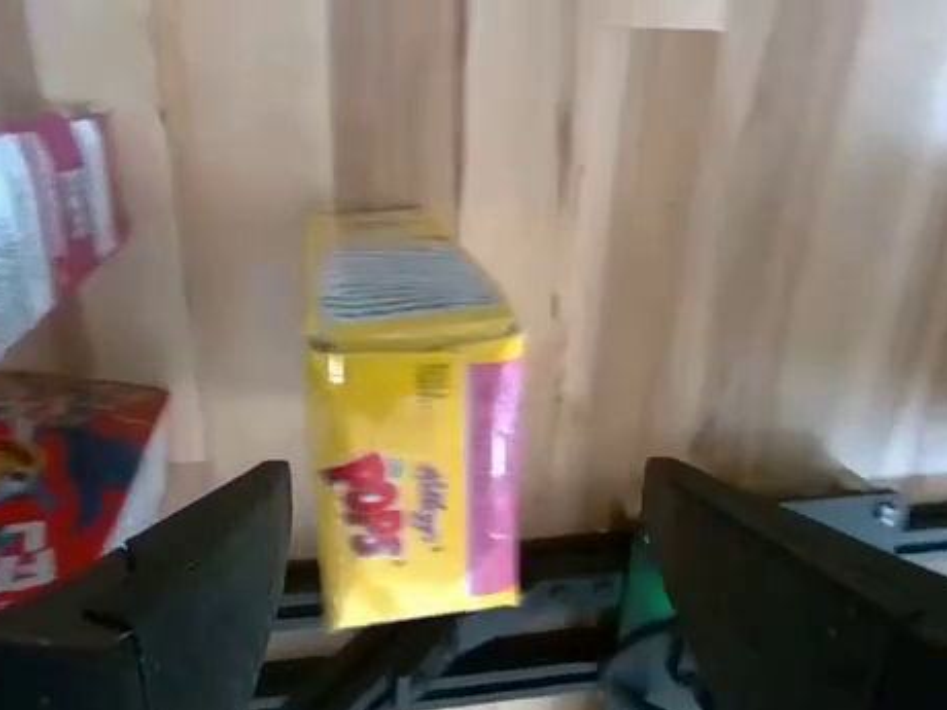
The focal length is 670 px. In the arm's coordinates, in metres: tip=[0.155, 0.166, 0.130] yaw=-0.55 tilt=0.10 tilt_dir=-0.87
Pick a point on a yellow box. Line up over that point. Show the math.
Yellow box: at (404, 412)
Spot straight below the gripper: (456, 431)
Error right in the image ≈ -0.009 m
Error up in the image ≈ 0.004 m
Image right, in the arm's axes = (cos(yaw), sin(yaw)) = (cos(-0.55), sin(-0.55)) = (0.853, -0.523)
Image up, in the arm's axes = (-sin(yaw), cos(yaw)) = (0.523, 0.853)
Move = error right × image right + error up × image up = -0.009 × (0.853, -0.523) + 0.004 × (0.523, 0.853) = (-0.006, 0.008) m
Target = tip + move = (0.155, 0.166) + (-0.006, 0.008) = (0.149, 0.174) m
Distance to move = √((-0.006)² + 0.008²) = 0.010 m
Lined up already (within 0.02 m)? 0.010 < 0.02, so yes
